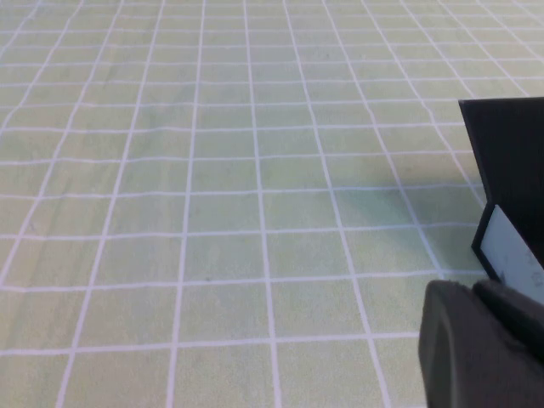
1. Estimate how far from the lens point [508, 278] is.
a: 274 millimeters b: 459 millimeters c: 769 millimeters d: 163 millimeters
a: 274 millimeters
2. In the actual world, point [508, 278] is how far from point [39, 125]?
a: 350 millimeters b: 180 millimeters c: 681 millimeters d: 92 millimeters
a: 350 millimeters
3. Would point [418, 393] be farther from the viewpoint than point [213, 172]?
a: No b: Yes
a: No
